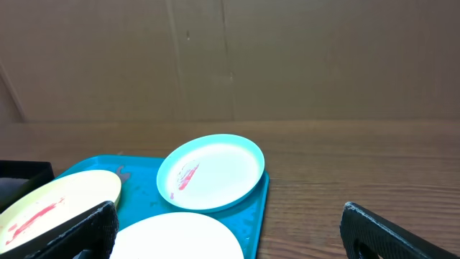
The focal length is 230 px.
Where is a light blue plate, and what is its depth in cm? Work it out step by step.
Location: (212, 173)
Opposite edges: (157, 181), (263, 166)
Apparent size = sqrt((263 - 157)^2 + (181 - 166)^2) = 107 px
True size ≈ 18.2 cm
Distance = focal length * true size / apparent size = 230 * 18.2 / 107 = 39.1 cm
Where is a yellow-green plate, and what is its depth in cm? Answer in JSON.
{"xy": [62, 201], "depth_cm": 40.6}
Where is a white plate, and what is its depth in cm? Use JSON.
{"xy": [176, 236], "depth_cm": 30.4}
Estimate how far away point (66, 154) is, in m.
0.583
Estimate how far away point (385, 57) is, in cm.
50.8
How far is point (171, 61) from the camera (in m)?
0.638
